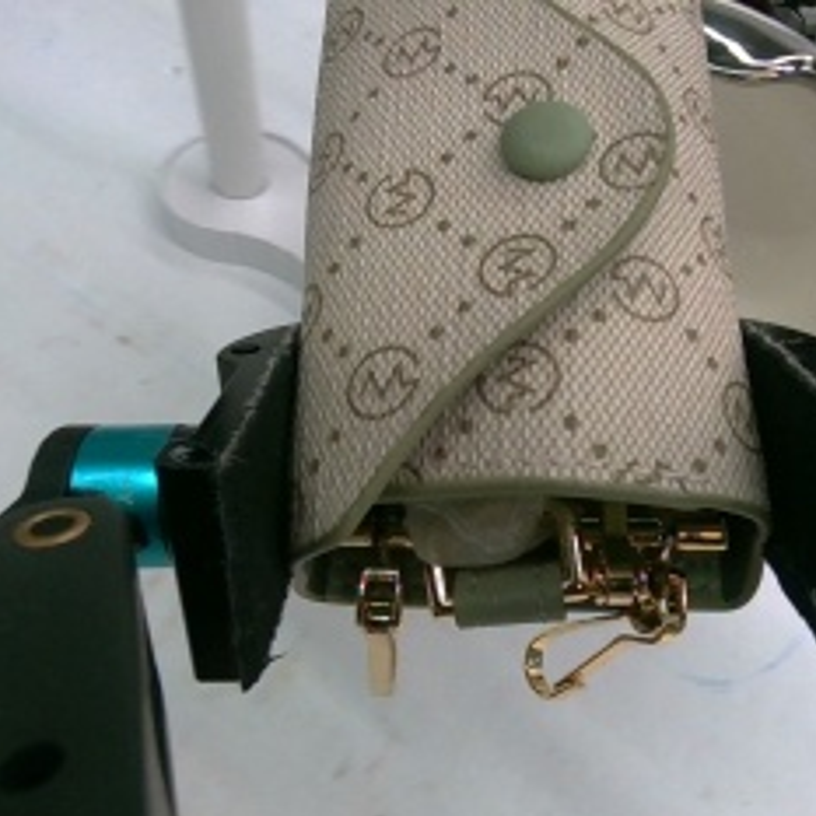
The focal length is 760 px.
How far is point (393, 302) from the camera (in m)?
0.092
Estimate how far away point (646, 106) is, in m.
0.096
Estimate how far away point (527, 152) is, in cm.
9.3
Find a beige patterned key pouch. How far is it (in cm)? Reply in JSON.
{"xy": [523, 376], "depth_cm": 8.8}
